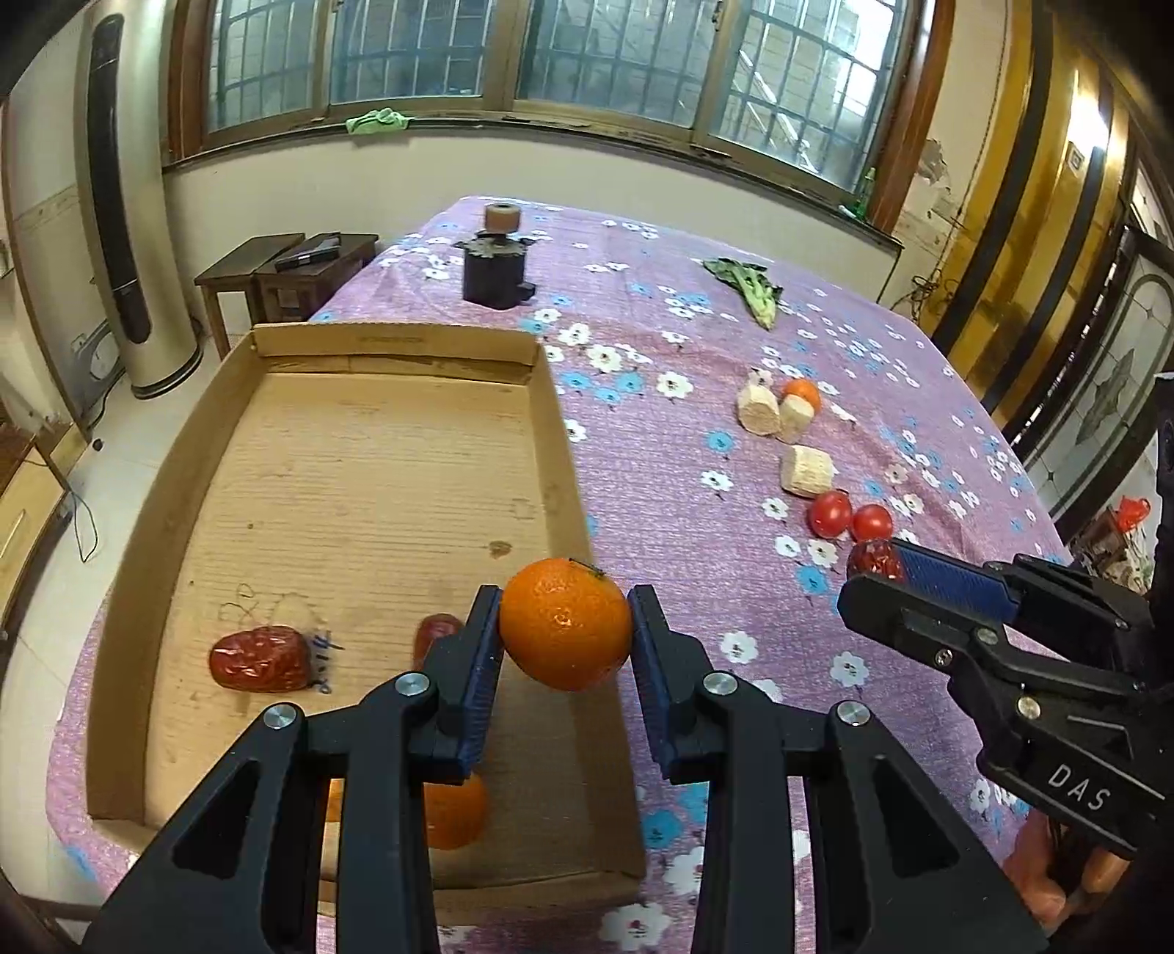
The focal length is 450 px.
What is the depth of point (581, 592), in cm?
10.3
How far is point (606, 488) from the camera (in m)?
0.259
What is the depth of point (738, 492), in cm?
27.3
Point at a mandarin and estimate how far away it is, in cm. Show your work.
Location: (567, 621)
Opposite edges: (515, 663), (615, 582)
Size in the image = sqrt((615 - 515)^2 + (663 - 582)^2) = 129 px
True size ≈ 3.1 cm
Depth = focal length * true size / size in the image = 450 * 3.1 / 129 = 10.8 cm
